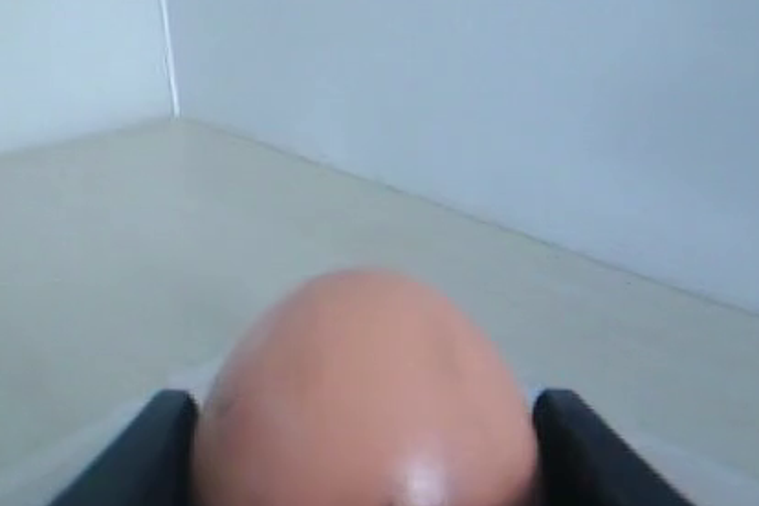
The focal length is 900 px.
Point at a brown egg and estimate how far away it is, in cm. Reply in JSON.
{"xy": [367, 501], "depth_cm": 8.6}
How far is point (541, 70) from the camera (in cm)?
52.7
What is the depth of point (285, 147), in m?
0.743
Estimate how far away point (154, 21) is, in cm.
79.9
